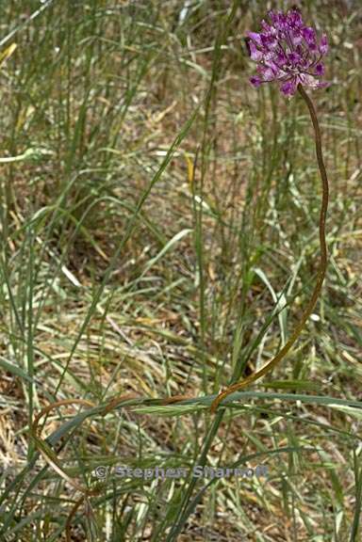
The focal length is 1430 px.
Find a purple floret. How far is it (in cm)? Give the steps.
Pixel: (287, 53)
Endpoints: (266, 21), (312, 87)
Size in the image = sqrt((312 - 266)**2 + (87 - 21)**2) = 80 px
True size ~ 4.9 cm
Depth = focal length * true size / size in the image = 1430 * 4.9 / 80 = 87.6 cm
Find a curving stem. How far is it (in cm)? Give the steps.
Pixel: (320, 270)
Endpoints: (213, 411), (309, 98)
Size in the image = sqrt((309 - 213)**2 + (411 - 98)**2) = 327 px
True size ~ 20.9 cm
Depth = focal length * true size / size in the image = 1430 * 20.9 / 327 = 91.4 cm
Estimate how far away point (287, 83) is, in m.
0.859
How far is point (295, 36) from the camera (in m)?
0.861
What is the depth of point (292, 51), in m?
0.861
